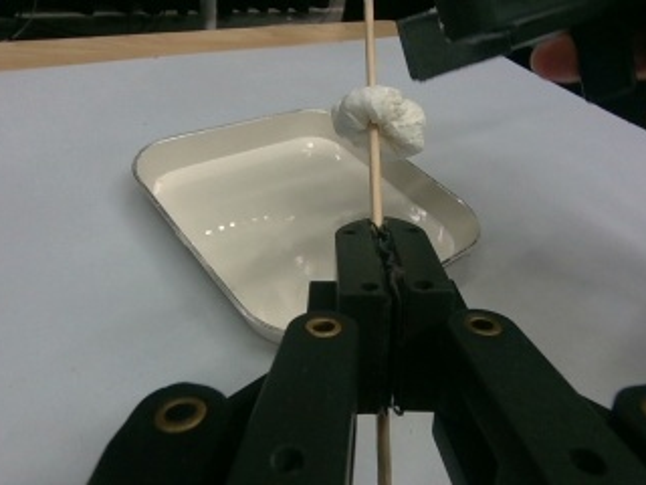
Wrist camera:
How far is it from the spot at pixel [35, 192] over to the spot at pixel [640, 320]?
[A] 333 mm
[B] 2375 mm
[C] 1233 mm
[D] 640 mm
[A]
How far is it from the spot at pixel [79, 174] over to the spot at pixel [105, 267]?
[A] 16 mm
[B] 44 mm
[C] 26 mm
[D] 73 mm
[D]
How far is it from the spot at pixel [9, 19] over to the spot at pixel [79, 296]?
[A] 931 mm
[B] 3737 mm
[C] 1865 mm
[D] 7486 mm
[C]
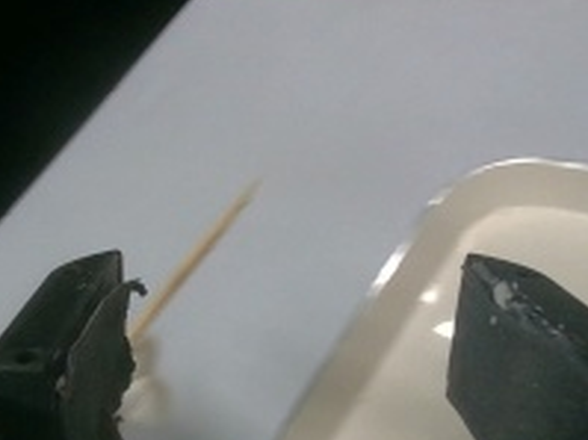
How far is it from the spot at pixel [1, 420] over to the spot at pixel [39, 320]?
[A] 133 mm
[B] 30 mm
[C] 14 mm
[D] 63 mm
[C]
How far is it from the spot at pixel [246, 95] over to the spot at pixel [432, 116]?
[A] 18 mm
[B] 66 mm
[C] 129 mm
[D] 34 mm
[C]
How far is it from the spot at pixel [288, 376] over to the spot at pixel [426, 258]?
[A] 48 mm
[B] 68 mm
[B]
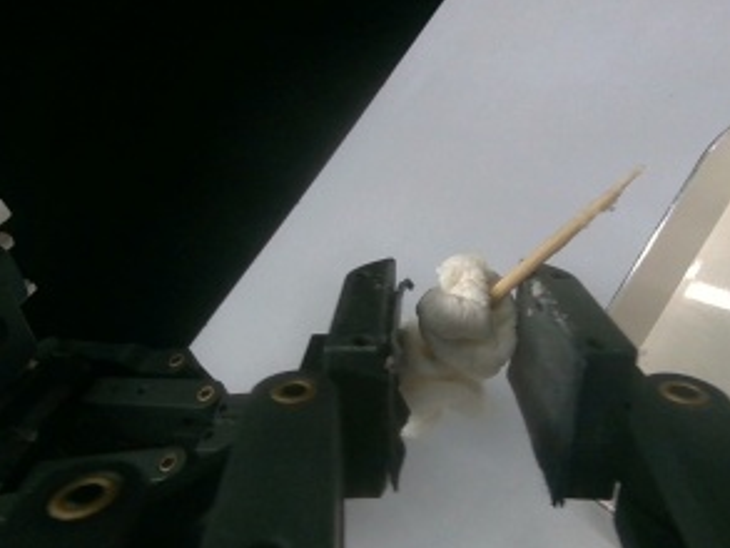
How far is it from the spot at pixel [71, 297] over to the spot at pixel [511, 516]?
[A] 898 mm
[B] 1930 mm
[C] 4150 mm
[A]
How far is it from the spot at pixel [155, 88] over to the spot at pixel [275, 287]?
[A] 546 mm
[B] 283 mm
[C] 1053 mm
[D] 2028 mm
[A]
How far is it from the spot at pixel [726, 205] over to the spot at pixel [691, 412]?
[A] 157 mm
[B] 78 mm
[A]
